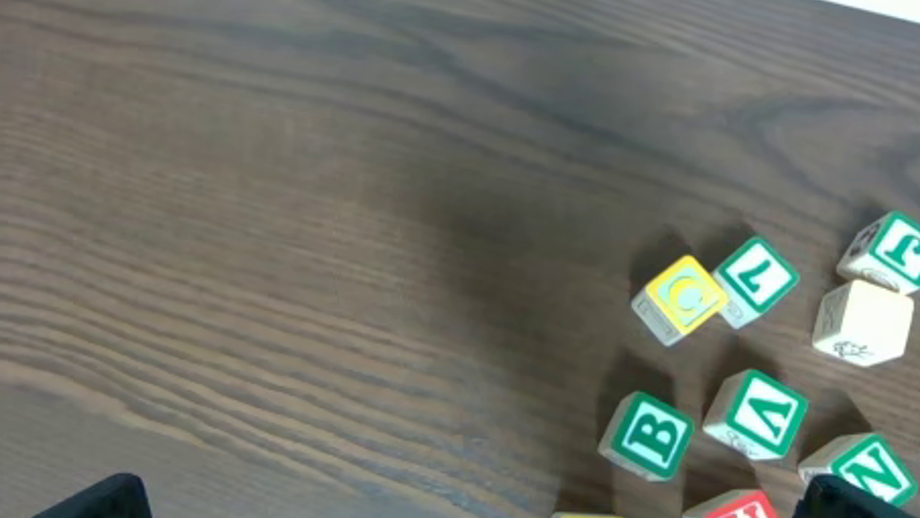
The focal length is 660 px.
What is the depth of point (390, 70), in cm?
38.4
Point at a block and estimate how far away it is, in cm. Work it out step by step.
Position in the image: (866, 313)
Edges: (850, 362), (875, 287)
Apparent span = √((875 - 850)² + (362 - 287)²) = 79 px
Physical span ≈ 3.9 cm
Depth = focal length × physical span / apparent span = 660 × 3.9 / 79 = 32.6 cm
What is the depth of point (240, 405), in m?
0.325
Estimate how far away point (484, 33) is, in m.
0.392
